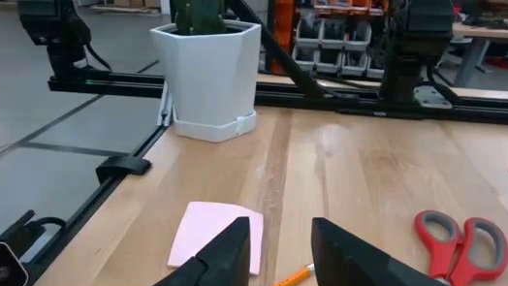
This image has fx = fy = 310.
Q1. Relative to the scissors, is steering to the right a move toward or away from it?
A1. toward

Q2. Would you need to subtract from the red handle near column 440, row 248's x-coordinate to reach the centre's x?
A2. yes

